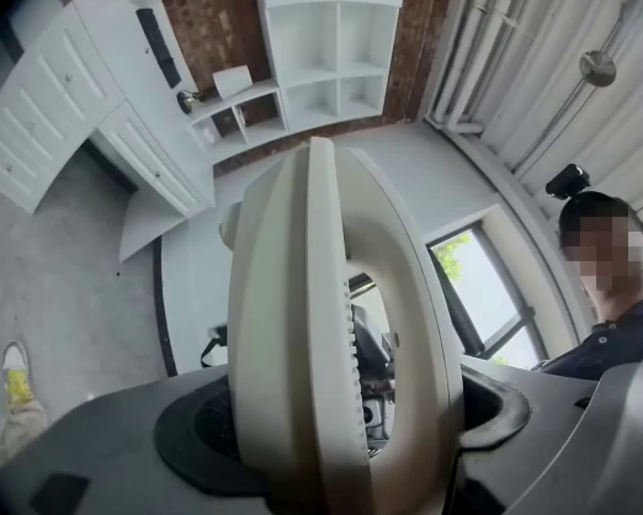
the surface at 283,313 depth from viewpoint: 7 cm
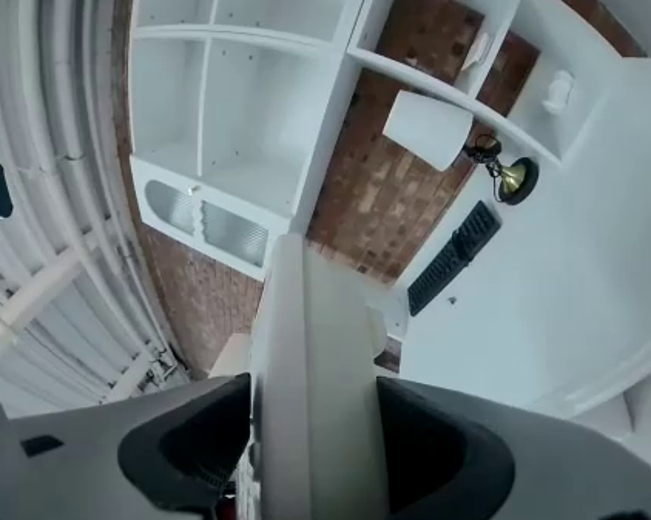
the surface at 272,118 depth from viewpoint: 72 cm
